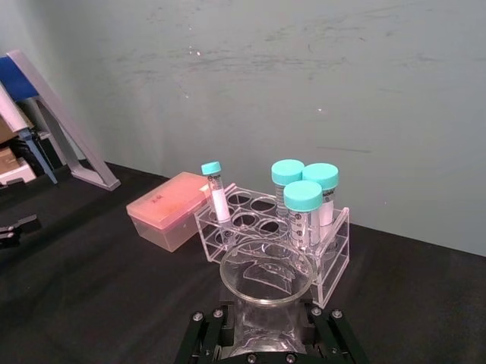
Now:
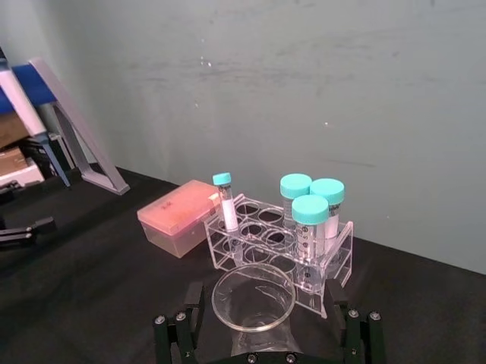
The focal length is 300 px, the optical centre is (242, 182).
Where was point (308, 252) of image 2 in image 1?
[303, 240]
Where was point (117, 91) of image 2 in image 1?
[105, 85]
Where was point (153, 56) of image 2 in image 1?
[140, 47]
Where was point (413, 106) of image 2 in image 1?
[408, 88]
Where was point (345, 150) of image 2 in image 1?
[340, 136]
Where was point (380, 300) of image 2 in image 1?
[379, 288]
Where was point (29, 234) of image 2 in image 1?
[11, 234]
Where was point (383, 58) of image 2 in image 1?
[376, 38]
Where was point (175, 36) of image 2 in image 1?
[162, 25]
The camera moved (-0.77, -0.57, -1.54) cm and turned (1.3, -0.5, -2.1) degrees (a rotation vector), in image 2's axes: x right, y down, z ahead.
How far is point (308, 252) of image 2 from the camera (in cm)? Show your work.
Match in image 1: (303, 240)
Lens distortion: small
Corrected for the turn = (303, 240) rotated by (-1.3, 0.5, 2.1) degrees = (304, 249)
Disparity in x = 304 - 308 = -4 px, too small to triangulate
Estimated depth ~ 29.2 cm
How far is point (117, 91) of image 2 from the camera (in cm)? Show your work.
Match in image 1: (105, 85)
Lens distortion: small
Corrected for the turn = (105, 85) rotated by (-1.3, 0.5, 2.1) degrees = (113, 88)
Disparity in x = 113 - 117 = -4 px, too small to triangulate
Estimated depth ~ 113.2 cm
